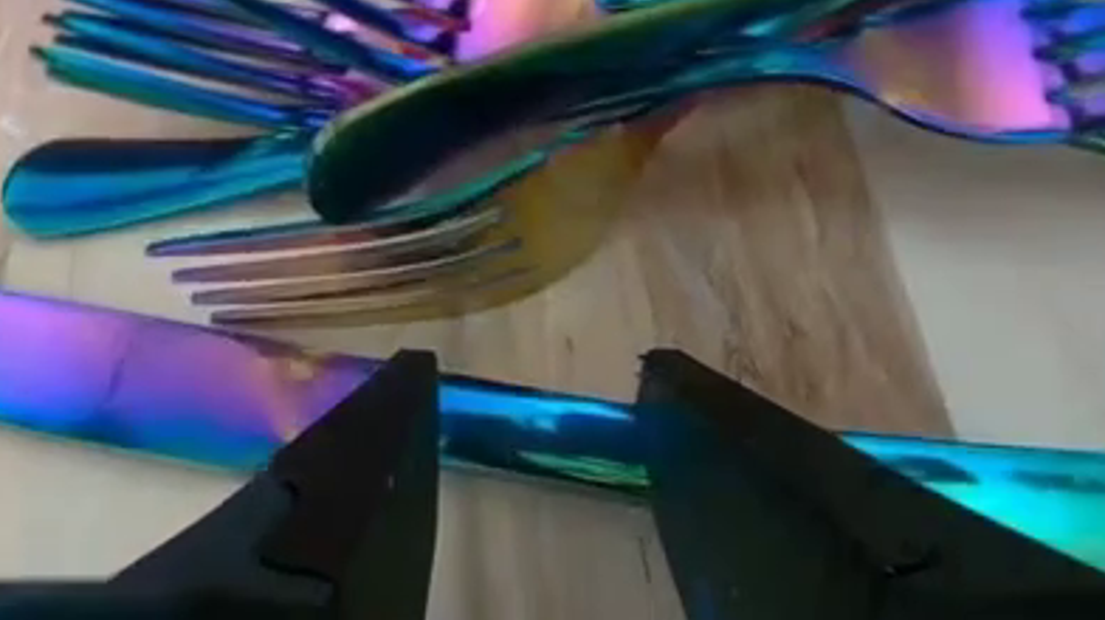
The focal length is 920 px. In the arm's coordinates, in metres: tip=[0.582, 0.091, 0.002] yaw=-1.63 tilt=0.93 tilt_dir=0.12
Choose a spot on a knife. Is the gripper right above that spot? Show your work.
Knife: at (85, 373)
Where the gripper would land: (557, 393)
Offset right in the picture ≈ -0.067 m
Offset up in the picture ≈ 0.010 m
Picture right, in the arm's axes = (cos(yaw), sin(yaw)) = (cos(-1.63), sin(-1.63)) = (-0.059, -0.998)
Picture up, in the arm's axes = (-sin(yaw), cos(yaw)) = (0.998, -0.059)
Move = offset right × picture right + offset up × picture up = -0.067 × (-0.059, -0.998) + 0.010 × (0.998, -0.059) = (0.014, 0.066) m
Goal = tip + move = (0.582, 0.091) + (0.014, 0.066) = (0.596, 0.157) m
Distance to move = √(0.014² + 0.066²) = 0.067 m
Lined up (within 0.02 m)? 0.067 ≥ 0.02, so no
